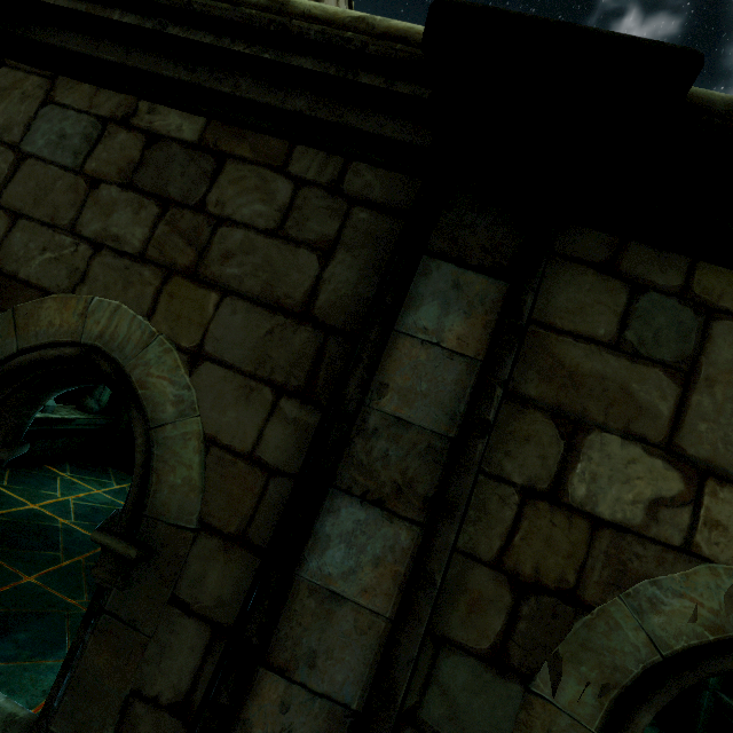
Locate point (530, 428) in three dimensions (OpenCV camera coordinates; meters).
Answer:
(0.60, 0.23, 1.35)

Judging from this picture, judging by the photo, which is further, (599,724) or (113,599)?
(113,599)

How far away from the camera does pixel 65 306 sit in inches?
63.2

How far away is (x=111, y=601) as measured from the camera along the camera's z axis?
1.39m

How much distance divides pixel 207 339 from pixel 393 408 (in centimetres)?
83

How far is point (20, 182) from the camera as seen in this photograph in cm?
174

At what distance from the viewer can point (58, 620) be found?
3.54m

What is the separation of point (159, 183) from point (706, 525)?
2530mm

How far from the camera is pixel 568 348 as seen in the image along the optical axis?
1.37 metres

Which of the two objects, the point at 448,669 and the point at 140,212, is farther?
the point at 140,212

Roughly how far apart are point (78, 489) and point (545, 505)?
7362 millimetres

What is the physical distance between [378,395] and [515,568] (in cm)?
78

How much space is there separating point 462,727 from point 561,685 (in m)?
0.36

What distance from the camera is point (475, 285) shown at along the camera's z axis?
130 centimetres

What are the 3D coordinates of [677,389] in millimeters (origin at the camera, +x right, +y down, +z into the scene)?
(1119, 84, 1318)

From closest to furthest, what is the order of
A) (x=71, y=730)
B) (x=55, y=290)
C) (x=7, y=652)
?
1. (x=71, y=730)
2. (x=55, y=290)
3. (x=7, y=652)

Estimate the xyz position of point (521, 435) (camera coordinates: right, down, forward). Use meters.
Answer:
(0.57, 0.25, 1.34)

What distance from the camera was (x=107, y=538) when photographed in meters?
1.38

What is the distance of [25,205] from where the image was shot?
5.66ft

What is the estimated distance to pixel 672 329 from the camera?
1.34 m

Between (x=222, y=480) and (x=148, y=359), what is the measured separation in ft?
1.96

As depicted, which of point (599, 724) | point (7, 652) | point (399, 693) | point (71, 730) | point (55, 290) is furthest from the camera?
point (7, 652)

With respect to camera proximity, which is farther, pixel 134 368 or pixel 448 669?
pixel 134 368
